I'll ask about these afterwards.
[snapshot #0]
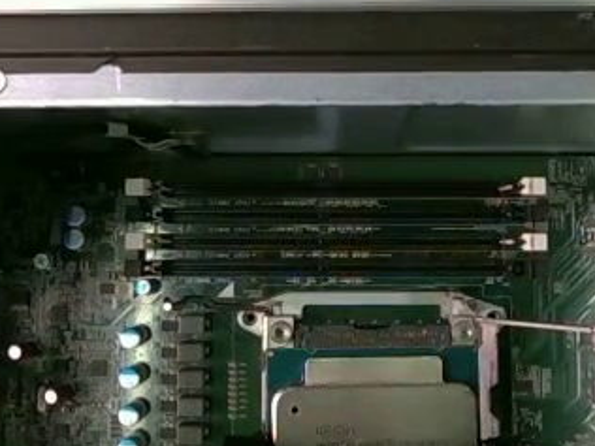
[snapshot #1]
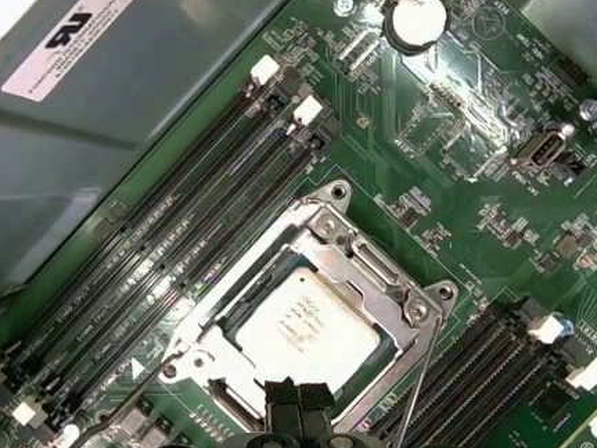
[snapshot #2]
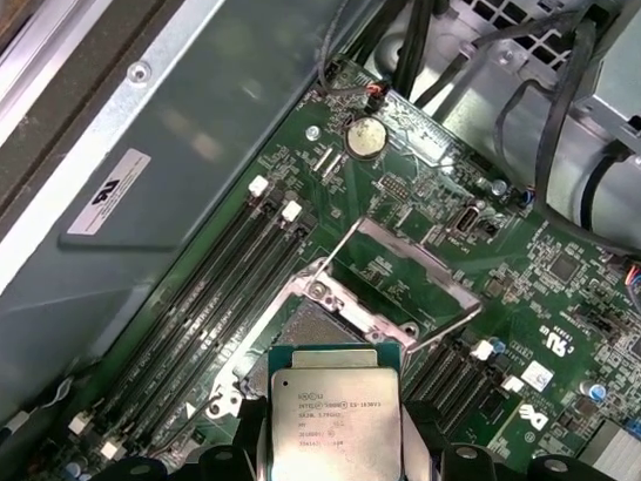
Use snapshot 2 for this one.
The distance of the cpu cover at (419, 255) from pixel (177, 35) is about 175 mm.
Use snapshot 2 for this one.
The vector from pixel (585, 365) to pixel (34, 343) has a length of 252 mm.
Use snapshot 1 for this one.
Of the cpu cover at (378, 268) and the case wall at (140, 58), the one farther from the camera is the cpu cover.
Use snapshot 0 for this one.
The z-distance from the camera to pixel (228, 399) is 290 mm.
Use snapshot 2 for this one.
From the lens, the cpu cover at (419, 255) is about 242 mm away.
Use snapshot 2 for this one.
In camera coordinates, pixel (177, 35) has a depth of 95 mm.
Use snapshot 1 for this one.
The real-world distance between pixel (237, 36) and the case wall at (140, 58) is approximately 72 mm.
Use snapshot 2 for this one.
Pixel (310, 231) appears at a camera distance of 240 mm.
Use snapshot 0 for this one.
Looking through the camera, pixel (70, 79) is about 147 mm away.
